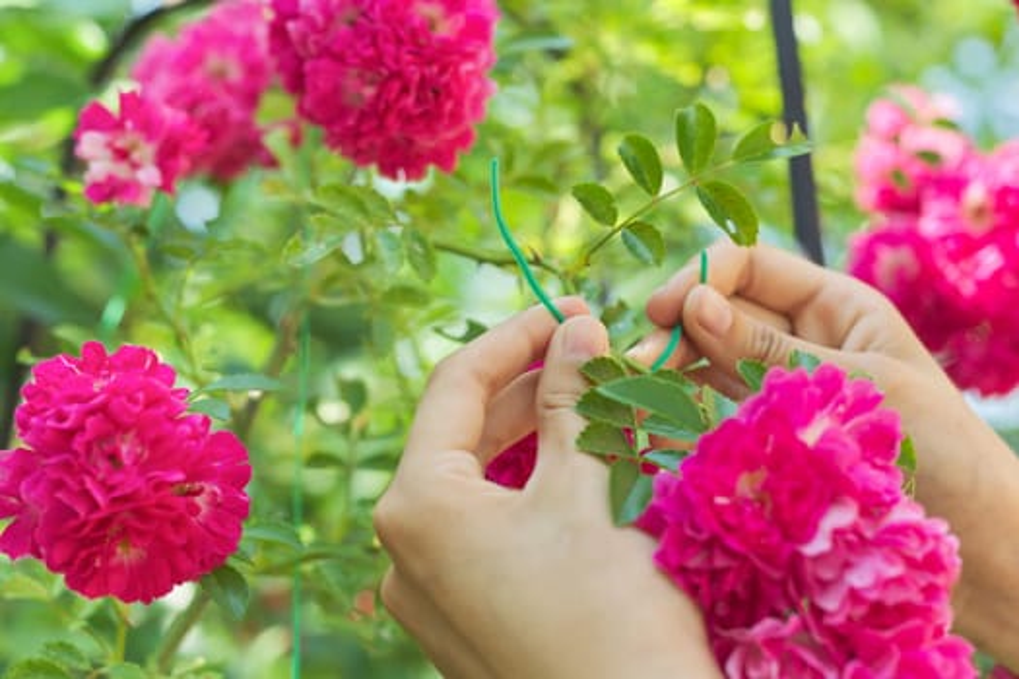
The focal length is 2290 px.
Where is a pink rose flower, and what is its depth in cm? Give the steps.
Position in the image: (134, 148)
Endpoints: (82, 160), (204, 136)
Apparent size = √((204 − 82)² + (160 − 136)²) = 124 px
True size ≈ 5.3 cm
Distance from the camera = focal length × true size / apparent size = 2290 × 5.3 / 124 = 97.9 cm
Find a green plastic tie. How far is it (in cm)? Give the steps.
Position in the image: (538, 286)
Endpoints: (492, 210), (680, 340)
Apparent size = √((680 − 492)² + (340 − 210)²) = 229 px
True size ≈ 8.8 cm
Distance from the camera = focal length × true size / apparent size = 2290 × 8.8 / 229 = 88.0 cm
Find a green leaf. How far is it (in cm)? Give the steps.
Position in the image: (657, 398)
Endpoints: (598, 385), (703, 421)
Apparent size = √((703 − 598)² + (421 − 385)²) = 111 px
True size ≈ 3.5 cm
Distance from the camera = focal length × true size / apparent size = 2290 × 3.5 / 111 = 72.2 cm
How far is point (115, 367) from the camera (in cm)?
80.2
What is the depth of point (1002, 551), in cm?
90.0
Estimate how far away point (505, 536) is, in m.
0.732
